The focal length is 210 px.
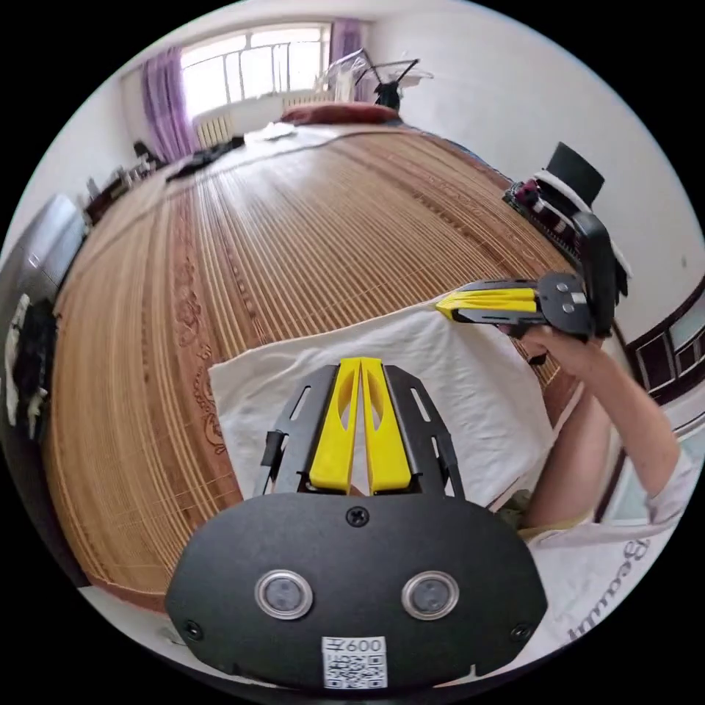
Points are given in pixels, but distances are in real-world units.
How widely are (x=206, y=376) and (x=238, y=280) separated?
0.19 meters

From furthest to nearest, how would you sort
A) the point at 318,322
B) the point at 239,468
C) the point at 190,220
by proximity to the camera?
1. the point at 190,220
2. the point at 318,322
3. the point at 239,468

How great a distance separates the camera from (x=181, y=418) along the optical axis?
0.25 metres

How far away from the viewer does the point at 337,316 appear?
32.5 cm

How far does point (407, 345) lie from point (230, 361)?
0.26 meters

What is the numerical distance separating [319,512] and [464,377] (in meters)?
0.30

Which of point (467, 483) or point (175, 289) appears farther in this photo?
point (175, 289)

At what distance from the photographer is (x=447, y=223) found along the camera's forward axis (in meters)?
0.45

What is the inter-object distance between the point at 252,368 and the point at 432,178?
81.9 cm

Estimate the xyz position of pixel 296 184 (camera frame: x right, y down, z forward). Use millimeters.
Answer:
(-181, -530, 485)

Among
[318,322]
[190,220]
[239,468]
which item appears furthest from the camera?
[190,220]

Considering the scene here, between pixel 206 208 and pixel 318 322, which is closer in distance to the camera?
pixel 318 322

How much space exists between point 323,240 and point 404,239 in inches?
6.88

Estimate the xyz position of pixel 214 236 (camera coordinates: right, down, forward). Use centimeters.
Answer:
(-34.9, -30.1, 38.8)

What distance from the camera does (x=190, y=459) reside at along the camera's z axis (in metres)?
0.23

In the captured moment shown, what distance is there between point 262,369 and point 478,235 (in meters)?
0.59

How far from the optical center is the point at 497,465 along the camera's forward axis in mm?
248

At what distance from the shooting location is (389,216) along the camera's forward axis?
0.44m

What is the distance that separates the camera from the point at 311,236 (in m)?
0.40

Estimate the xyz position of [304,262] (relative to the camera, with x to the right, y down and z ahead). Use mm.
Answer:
(-99, -185, 366)

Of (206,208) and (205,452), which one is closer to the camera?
(205,452)

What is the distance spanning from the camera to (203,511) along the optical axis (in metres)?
0.20

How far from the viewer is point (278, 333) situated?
30.8cm
